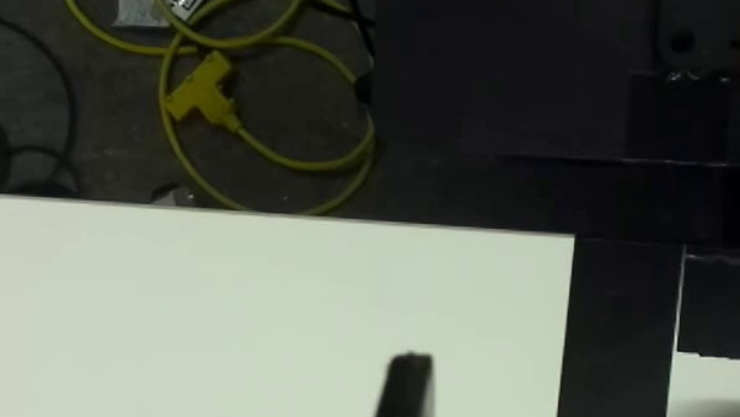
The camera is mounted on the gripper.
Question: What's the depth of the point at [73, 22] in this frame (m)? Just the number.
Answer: 1.494

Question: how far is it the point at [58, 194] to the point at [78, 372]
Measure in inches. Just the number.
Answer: 42.6

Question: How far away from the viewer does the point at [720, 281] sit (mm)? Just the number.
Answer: 392

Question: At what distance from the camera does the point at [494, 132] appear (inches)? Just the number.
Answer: 17.9

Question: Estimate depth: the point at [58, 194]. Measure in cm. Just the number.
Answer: 148.9

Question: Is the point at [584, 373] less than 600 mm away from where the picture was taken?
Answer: yes

